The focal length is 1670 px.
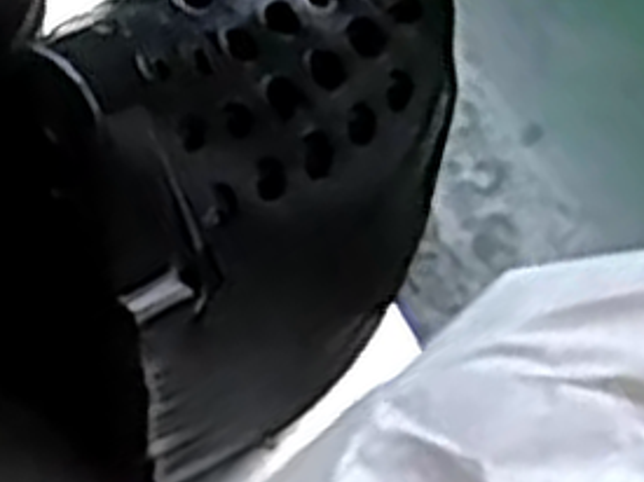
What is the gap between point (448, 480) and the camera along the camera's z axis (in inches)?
7.01

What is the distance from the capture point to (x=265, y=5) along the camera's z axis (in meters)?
0.396

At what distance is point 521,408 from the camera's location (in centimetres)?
18.0

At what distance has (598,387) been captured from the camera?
0.179 m

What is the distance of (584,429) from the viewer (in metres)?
0.177

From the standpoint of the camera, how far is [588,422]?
177 millimetres

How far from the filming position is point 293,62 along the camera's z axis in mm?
392
